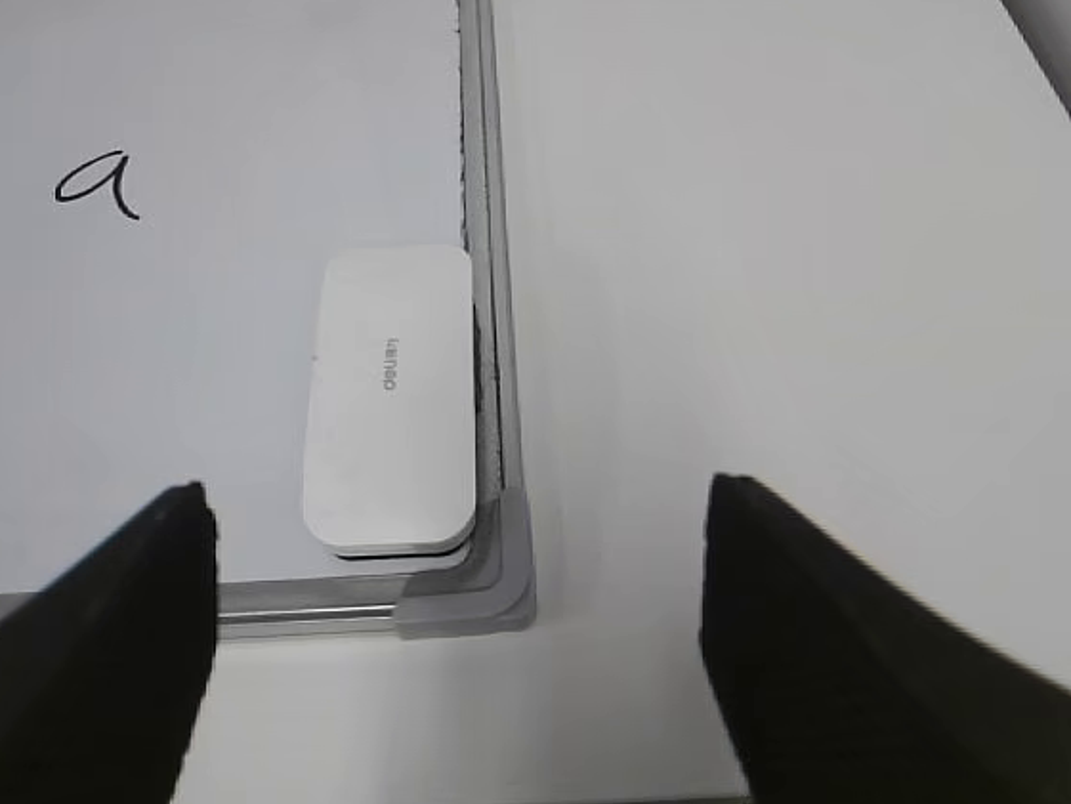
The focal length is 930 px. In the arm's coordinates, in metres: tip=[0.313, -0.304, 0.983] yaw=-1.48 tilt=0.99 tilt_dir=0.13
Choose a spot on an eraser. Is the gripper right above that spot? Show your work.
Eraser: at (392, 392)
Where the gripper would land: (488, 780)
Gap right in the picture ≈ -0.031 m
Gap up in the picture ≈ 0.131 m
Picture right, in the arm's axes = (cos(yaw), sin(yaw)) = (cos(-1.48), sin(-1.48)) = (0.091, -0.996)
Picture up, in the arm's axes = (-sin(yaw), cos(yaw)) = (0.996, 0.091)
Move = gap right · picture right + gap up · picture up = -0.031 · (0.091, -0.996) + 0.131 · (0.996, 0.091) = (0.128, 0.043) m
Target = tip + move = (0.313, -0.304) + (0.128, 0.043) = (0.441, -0.261) m
Distance to move = √(0.128² + 0.043²) = 0.135 m
Lined up (within 0.02 m)? 0.135 ≥ 0.02, so no
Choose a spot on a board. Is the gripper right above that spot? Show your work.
Board: at (231, 344)
Where the gripper would land: (488, 780)
Gap right in the picture ≈ -0.104 m
Gap up in the picture ≈ 0.172 m
Picture right, in the arm's axes = (cos(yaw), sin(yaw)) = (cos(-1.48), sin(-1.48)) = (0.091, -0.996)
Picture up, in the arm's axes = (-sin(yaw), cos(yaw)) = (0.996, 0.091)
Move = gap right · picture right + gap up · picture up = -0.104 · (0.091, -0.996) + 0.172 · (0.996, 0.091) = (0.162, 0.119) m
Target = tip + move = (0.313, -0.304) + (0.162, 0.119) = (0.475, -0.185) m
Distance to move = √(0.162² + 0.119²) = 0.201 m
Lined up (within 0.02 m)? 0.201 ≥ 0.02, so no
